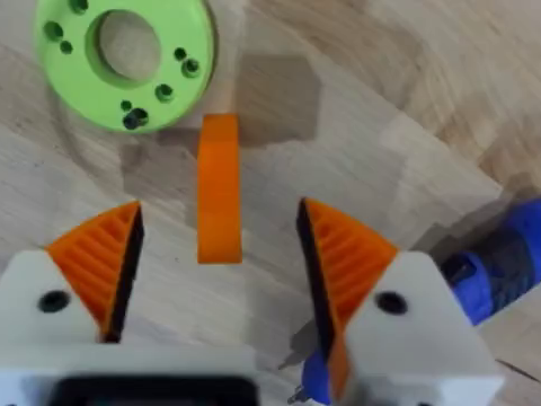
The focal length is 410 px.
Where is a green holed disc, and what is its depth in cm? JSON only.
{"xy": [134, 106], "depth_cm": 21.9}
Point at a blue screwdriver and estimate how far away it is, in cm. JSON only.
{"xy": [493, 272], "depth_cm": 24.7}
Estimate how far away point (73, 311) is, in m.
0.14
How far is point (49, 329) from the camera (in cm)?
12.9
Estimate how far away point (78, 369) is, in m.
0.11
